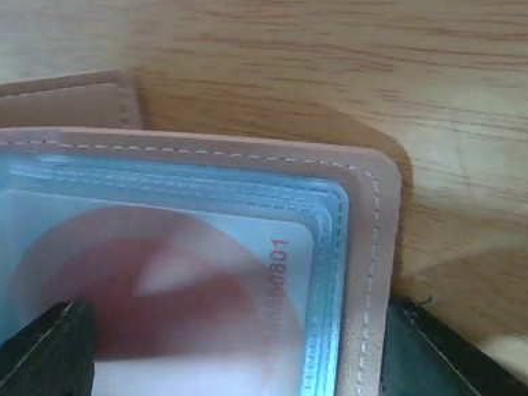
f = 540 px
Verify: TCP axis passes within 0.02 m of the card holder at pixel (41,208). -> no
